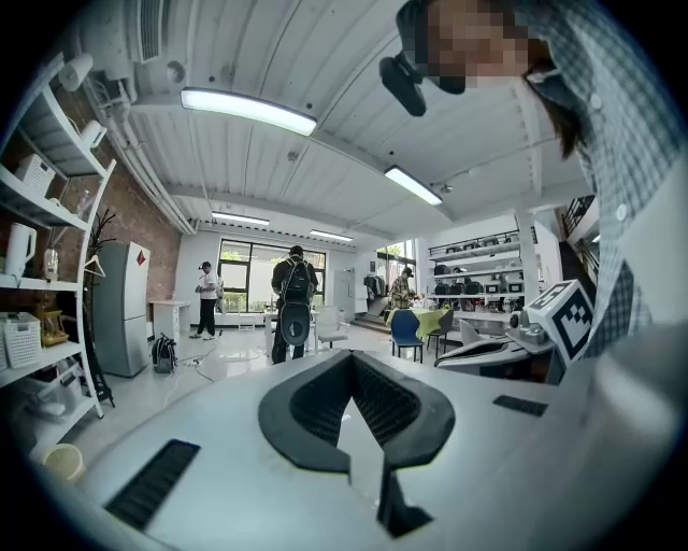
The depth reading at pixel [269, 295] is 4.8 m.
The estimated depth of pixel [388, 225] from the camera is 4.2 m.
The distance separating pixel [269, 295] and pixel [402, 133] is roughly 5.1 m.
